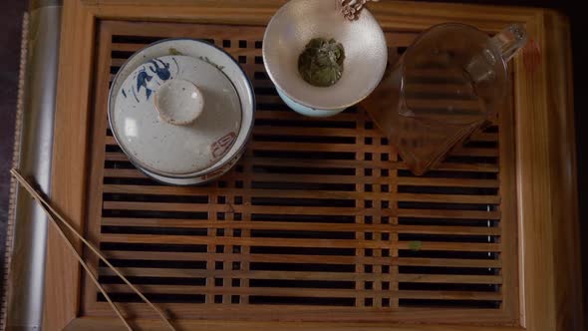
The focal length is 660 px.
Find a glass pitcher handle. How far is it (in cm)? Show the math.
Location: (510, 41)
Opposite edges: (500, 53), (522, 26)
Apparent span = √((522 - 500)² + (53 - 26)²) = 35 px
Actual span ≈ 2.3 cm
Distance from the camera = focal length × actual span / apparent span = 660 × 2.3 / 35 = 43.4 cm
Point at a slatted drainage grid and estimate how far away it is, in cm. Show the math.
Location: (301, 215)
Opposite edges: (92, 179), (513, 248)
Apparent span = √((513 - 92)² + (248 - 179)²) = 427 px
Actual span ≈ 31.5 cm
Distance from the camera = focal length × actual span / apparent span = 660 × 31.5 / 427 = 48.7 cm
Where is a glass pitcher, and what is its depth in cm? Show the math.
Location: (442, 91)
Opposite edges: (391, 141), (518, 25)
Apparent span = √((518 - 391)² + (141 - 25)²) = 172 px
Actual span ≈ 12.0 cm
Distance from the camera = focal length × actual span / apparent span = 660 × 12.0 / 172 = 46.0 cm
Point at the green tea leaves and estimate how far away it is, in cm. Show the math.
Location: (322, 62)
Opposite edges: (311, 84), (332, 39)
Apparent span = √((332 - 311)² + (84 - 39)²) = 50 px
Actual span ≈ 3.4 cm
Distance from the camera = focal length × actual span / apparent span = 660 × 3.4 / 50 = 44.9 cm
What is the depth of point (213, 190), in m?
0.480
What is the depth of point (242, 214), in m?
0.480
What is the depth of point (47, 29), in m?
0.477
